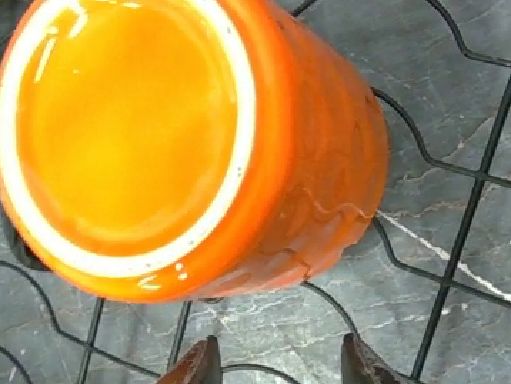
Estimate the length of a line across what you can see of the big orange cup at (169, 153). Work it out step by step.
Physical size ~ 7.8 cm
Opposite edges: (70, 280), (282, 10)
Apparent size = sqrt((282 - 70)**2 + (280 - 10)**2) = 343 px
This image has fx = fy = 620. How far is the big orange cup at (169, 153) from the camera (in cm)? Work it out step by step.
Depth = focal length * physical size / apparent size = 620 * 7.8 / 343 = 14.1 cm
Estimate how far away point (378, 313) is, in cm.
23.4
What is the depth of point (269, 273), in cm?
16.2
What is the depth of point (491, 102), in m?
0.217
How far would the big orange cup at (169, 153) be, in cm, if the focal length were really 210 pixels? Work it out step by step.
Depth = focal length * physical size / apparent size = 210 * 7.8 / 343 = 4.8 cm
